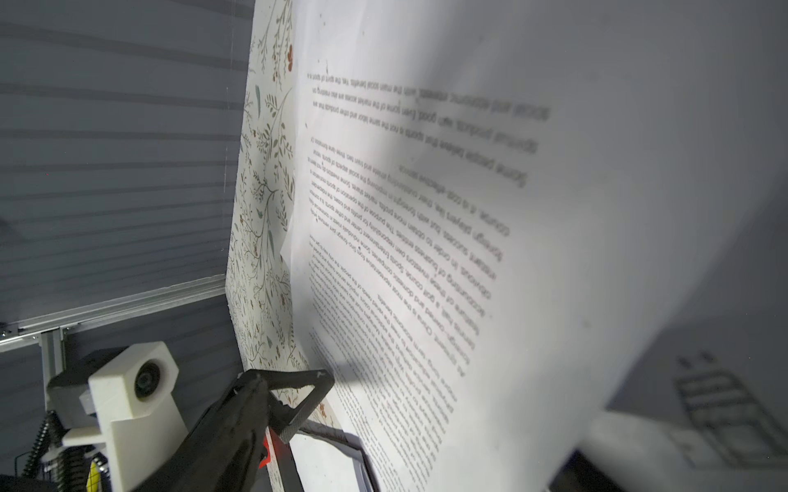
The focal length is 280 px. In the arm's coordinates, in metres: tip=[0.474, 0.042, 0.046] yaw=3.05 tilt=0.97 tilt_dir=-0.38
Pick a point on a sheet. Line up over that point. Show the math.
Sheet: at (540, 154)
Spot straight below the gripper: (443, 359)
Gap right in the picture: about 0.029 m
Gap up in the picture: about 0.074 m
Picture right, in the arm's axes = (cos(yaw), sin(yaw)) = (cos(3.05), sin(3.05)) = (-0.996, 0.091)
Picture up, in the arm's axes = (-sin(yaw), cos(yaw)) = (-0.091, -0.996)
Move = gap right * picture right + gap up * picture up = 0.029 * (-0.996, 0.091) + 0.074 * (-0.091, -0.996) = (-0.036, -0.071) m
New position = tip + move = (0.474, 0.042) + (-0.036, -0.071) = (0.438, -0.029) m
Distance to move = sqrt((-0.036)^2 + (-0.071)^2) = 0.080 m
Already lined up (within 0.02 m)? 0.080 >= 0.02, so no
